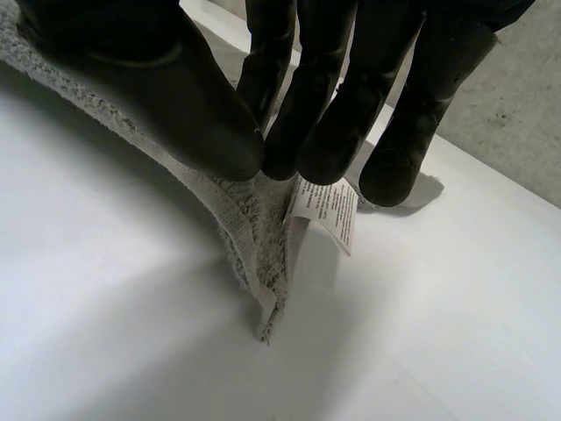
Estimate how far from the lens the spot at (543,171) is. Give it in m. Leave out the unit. 0.548
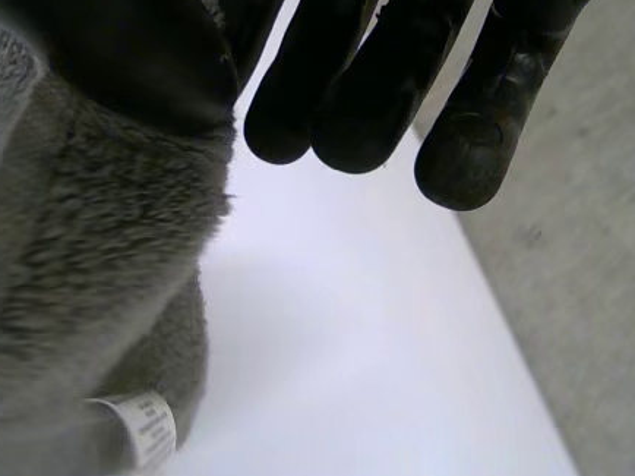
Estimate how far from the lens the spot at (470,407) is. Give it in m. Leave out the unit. 0.579
